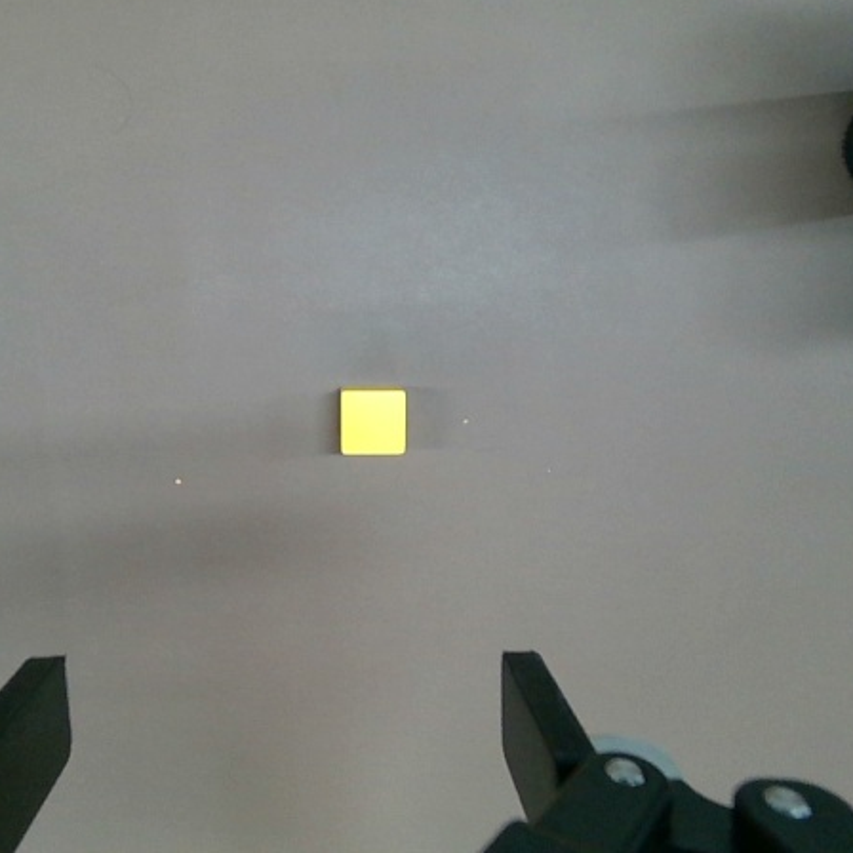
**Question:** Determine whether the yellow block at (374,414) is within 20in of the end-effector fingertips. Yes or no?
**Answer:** Yes.

